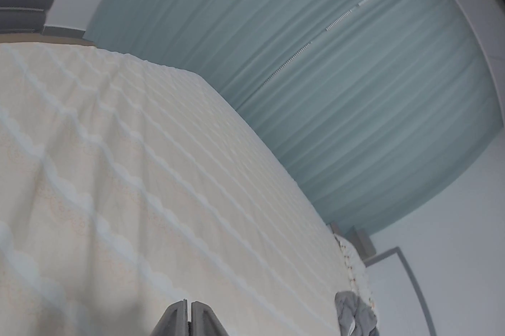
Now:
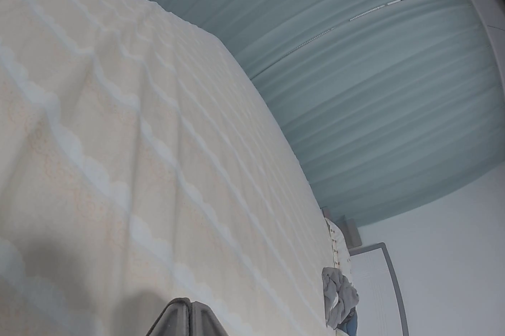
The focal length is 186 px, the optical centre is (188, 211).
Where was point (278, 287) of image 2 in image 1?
out of view
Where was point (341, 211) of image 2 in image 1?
[349, 223]
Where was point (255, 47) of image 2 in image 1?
[237, 76]
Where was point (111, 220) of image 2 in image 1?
[74, 334]
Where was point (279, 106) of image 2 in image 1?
[269, 130]
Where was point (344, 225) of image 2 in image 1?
[354, 236]
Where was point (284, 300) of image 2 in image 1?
out of view
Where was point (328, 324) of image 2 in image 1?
out of view
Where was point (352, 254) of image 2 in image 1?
[367, 265]
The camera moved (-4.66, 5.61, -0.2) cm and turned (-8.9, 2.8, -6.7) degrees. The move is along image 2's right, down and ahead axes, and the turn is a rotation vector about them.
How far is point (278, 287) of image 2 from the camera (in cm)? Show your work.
Same point in image 1: out of view, so can't triangulate
Estimated depth ≈ 27.2 cm
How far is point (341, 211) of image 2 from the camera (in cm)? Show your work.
Same point in image 1: (349, 223)
Lens distortion: too large to triangulate
Estimated depth ≈ 141.7 cm
